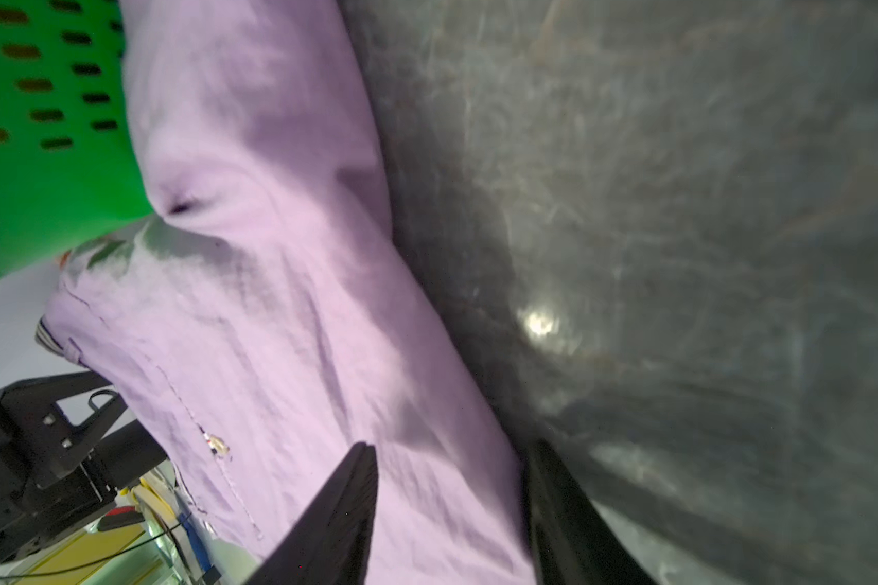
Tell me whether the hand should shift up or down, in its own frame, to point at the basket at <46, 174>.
up
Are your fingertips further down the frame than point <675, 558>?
No
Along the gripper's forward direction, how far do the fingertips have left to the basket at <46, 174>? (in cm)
3.7
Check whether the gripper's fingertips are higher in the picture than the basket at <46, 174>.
No
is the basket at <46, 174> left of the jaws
Yes
